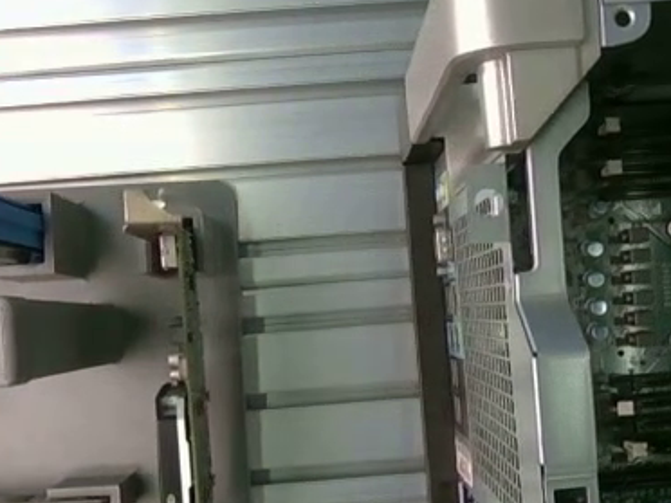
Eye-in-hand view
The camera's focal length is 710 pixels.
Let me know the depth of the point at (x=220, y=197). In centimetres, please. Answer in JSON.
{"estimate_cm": 37.1}

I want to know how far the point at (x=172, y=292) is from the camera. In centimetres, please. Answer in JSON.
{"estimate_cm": 36.6}

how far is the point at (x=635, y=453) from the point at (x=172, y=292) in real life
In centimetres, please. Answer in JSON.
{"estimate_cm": 24.2}

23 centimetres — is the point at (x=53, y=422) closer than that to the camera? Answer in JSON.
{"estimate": false}

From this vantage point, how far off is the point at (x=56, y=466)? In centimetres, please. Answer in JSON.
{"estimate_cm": 35.7}

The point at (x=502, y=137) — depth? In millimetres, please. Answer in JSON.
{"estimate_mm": 215}

